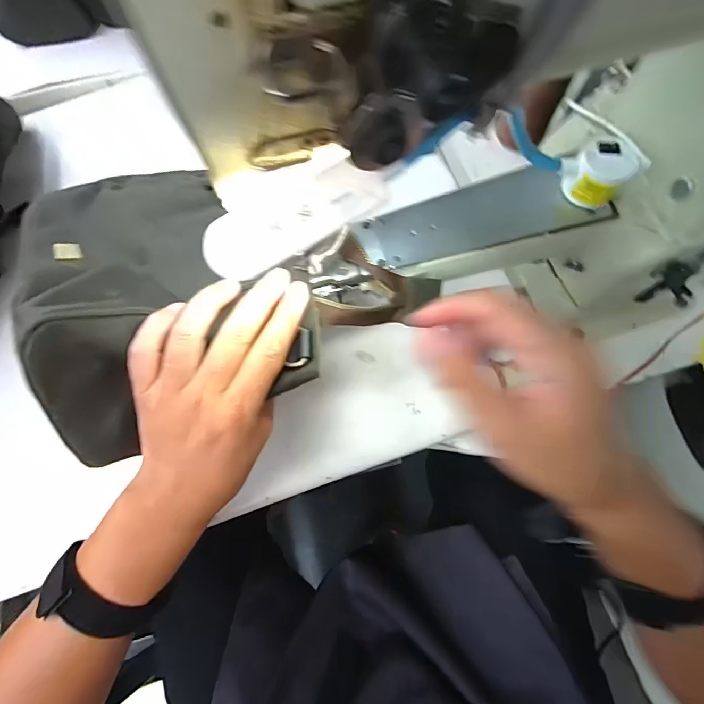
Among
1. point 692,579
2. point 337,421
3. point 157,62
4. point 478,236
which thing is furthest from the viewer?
point 337,421

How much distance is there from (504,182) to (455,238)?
56mm

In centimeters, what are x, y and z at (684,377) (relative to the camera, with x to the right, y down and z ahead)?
(51.2, 4.0, 59.8)

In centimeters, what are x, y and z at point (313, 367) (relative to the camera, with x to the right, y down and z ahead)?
(-2.5, 1.0, 25.4)

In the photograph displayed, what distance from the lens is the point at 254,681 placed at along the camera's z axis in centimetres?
40.8

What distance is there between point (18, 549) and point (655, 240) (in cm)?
62.4

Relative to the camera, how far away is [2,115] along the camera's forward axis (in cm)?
47.1

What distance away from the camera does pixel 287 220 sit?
0.501 feet

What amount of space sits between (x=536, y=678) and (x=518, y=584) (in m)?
0.080

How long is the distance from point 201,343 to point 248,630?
0.373m

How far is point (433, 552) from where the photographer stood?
465mm

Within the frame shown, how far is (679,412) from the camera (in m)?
0.568

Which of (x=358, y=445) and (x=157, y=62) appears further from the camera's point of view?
(x=358, y=445)

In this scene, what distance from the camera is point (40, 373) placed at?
21.2cm

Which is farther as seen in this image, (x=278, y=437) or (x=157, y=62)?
(x=278, y=437)

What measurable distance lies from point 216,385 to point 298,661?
37.0cm

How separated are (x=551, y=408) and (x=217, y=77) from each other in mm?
188

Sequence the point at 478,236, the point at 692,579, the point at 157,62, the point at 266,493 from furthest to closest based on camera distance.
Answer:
the point at 266,493
the point at 478,236
the point at 692,579
the point at 157,62

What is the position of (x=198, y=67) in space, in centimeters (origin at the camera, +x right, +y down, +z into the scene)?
(-4.0, -7.5, 10.2)

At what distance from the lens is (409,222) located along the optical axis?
28.2 centimetres

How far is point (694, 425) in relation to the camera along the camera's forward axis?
0.539 m

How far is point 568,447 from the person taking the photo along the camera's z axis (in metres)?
0.195

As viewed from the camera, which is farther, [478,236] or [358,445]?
[358,445]
